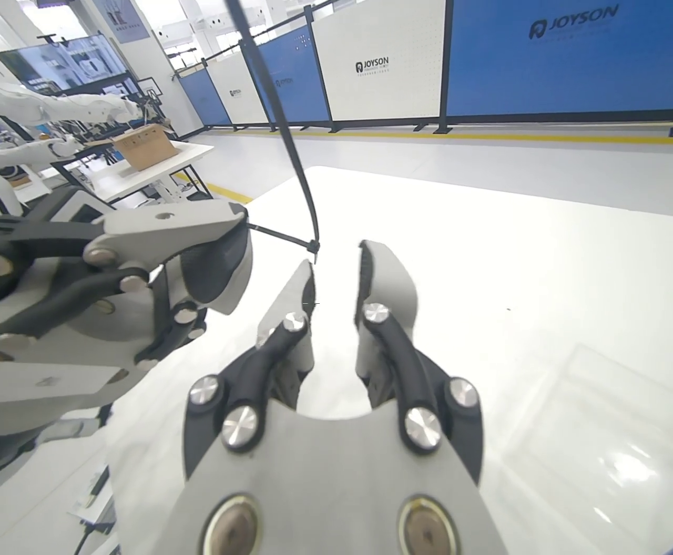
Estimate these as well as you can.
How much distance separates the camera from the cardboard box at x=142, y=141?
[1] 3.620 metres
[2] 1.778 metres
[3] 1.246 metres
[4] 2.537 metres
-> 3
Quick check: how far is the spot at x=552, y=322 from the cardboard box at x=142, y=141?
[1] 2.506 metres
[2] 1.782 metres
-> 2
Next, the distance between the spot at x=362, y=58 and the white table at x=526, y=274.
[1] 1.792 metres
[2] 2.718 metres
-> 2
